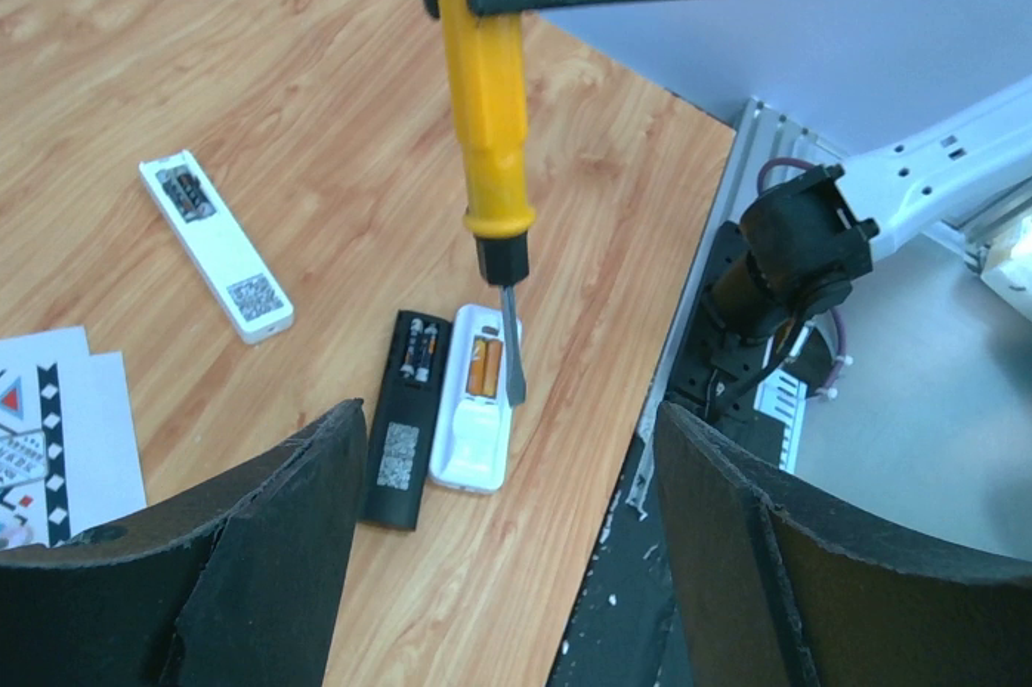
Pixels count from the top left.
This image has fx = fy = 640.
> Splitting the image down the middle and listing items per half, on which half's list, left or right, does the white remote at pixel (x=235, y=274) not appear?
right
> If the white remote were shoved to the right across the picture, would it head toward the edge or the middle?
the middle
